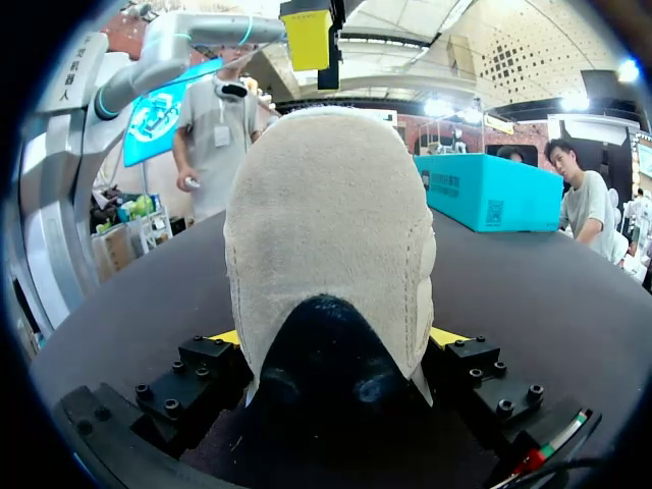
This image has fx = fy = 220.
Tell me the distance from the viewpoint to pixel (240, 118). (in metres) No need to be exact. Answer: About 0.83 m.
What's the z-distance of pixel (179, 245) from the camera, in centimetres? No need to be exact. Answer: Pixel (179, 245) sits about 34 cm away.
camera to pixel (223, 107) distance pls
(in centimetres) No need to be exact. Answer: Close to 73 cm.
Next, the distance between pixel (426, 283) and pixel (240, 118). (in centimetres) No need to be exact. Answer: ~113 cm
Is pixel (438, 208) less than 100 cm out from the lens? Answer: yes
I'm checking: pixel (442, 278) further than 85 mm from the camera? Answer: yes
